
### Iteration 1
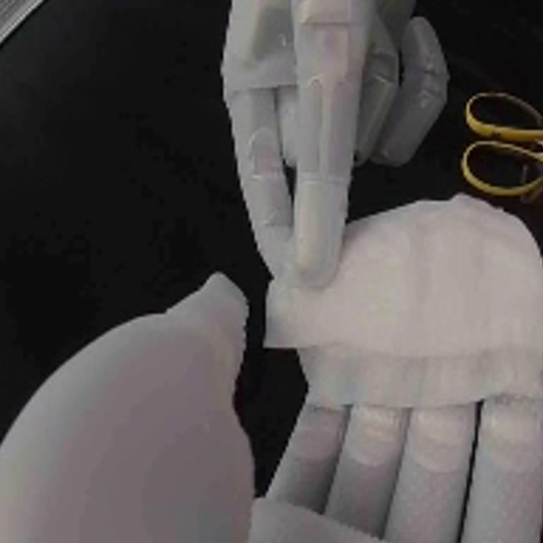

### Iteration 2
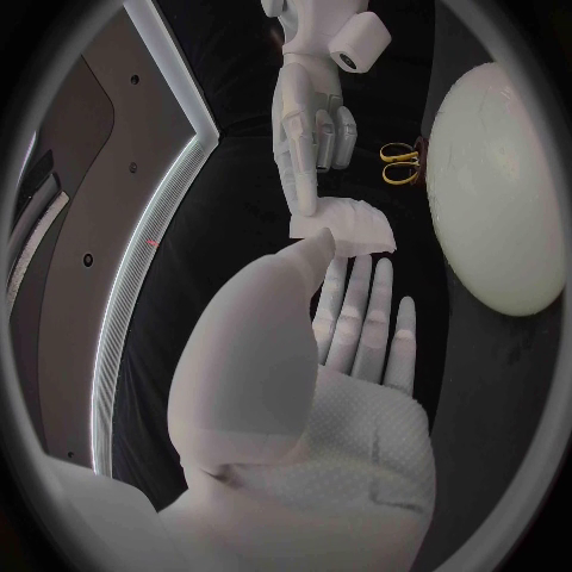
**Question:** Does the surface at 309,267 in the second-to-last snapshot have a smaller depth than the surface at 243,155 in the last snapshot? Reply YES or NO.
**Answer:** YES

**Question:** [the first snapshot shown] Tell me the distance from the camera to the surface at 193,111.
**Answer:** 856 millimetres


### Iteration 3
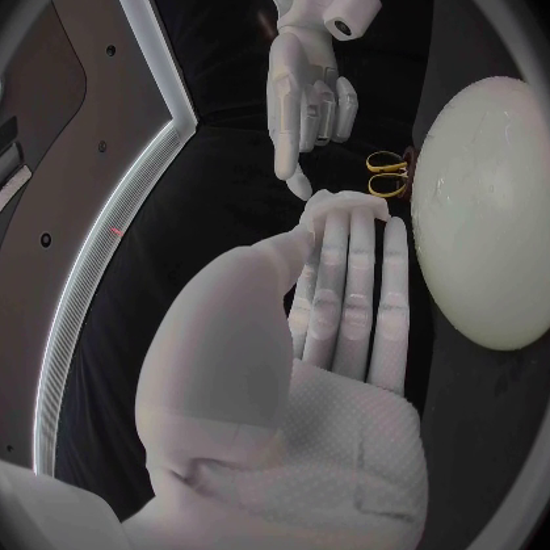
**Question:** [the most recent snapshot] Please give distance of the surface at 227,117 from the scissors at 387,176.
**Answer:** 1321 millimetres

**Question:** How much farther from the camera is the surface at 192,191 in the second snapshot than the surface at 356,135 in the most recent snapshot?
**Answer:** 158 millimetres

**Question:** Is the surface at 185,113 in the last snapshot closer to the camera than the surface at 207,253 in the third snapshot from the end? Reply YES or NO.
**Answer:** NO

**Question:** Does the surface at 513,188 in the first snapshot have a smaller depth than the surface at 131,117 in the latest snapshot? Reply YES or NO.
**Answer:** YES

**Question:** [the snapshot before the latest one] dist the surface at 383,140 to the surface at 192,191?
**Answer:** 1400 millimetres

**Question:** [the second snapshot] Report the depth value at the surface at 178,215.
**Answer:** 1043 millimetres

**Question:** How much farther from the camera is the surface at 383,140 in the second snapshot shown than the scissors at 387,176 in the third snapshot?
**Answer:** 456 millimetres

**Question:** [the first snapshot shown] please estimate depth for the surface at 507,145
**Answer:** 320 millimetres

